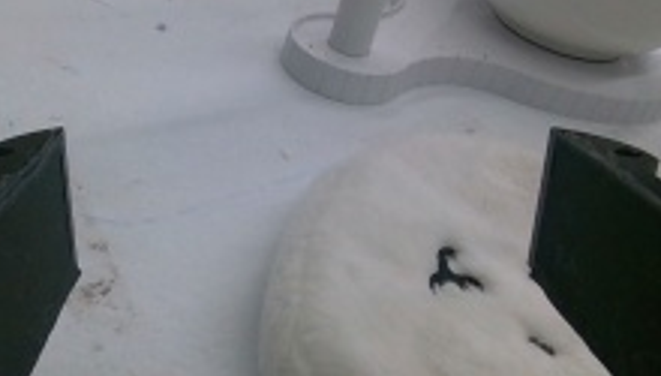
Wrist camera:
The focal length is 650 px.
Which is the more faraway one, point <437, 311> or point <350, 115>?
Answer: point <350, 115>
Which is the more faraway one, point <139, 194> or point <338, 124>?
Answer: point <338, 124>
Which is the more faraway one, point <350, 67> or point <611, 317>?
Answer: point <350, 67>
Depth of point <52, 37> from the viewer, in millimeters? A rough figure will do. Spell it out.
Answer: two hundred seventy-six millimetres
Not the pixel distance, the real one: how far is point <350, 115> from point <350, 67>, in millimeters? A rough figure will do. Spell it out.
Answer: twenty-two millimetres
